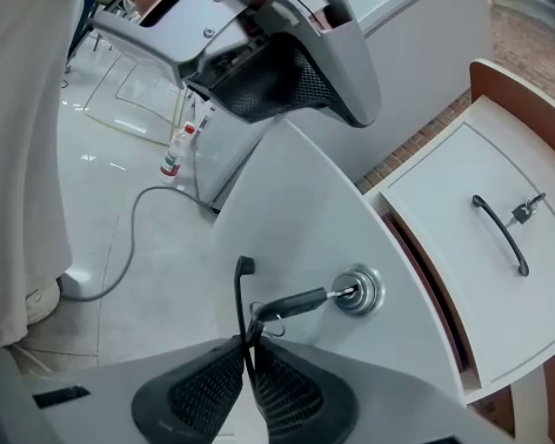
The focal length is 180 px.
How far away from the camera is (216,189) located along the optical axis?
23.88 inches

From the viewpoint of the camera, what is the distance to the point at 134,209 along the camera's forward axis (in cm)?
42.9

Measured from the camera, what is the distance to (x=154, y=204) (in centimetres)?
49.4

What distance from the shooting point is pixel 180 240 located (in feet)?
1.588

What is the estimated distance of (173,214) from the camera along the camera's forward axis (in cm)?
52.7

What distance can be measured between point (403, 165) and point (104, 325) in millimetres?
610

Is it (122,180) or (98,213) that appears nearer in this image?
(98,213)

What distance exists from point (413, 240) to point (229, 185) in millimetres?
550

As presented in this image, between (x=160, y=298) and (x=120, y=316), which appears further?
(x=160, y=298)

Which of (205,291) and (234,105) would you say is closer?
(234,105)

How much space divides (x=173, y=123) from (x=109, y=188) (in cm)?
73.2

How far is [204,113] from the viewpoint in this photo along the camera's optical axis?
2.693 feet

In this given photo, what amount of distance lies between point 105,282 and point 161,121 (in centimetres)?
98.1

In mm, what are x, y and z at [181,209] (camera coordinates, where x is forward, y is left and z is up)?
(565, 330, 50)

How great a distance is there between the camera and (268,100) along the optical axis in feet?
0.425

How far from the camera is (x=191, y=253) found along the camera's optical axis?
1.592ft

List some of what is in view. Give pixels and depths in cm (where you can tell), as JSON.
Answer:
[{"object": "round metal lock", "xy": [361, 291]}, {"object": "small bottle", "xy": [174, 156], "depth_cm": 54.6}, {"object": "floor", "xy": [128, 183], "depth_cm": 46.3}, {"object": "key", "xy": [299, 297]}, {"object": "cable", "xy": [133, 229]}]

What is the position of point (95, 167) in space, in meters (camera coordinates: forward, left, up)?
(0.398, 0.572, 0.204)
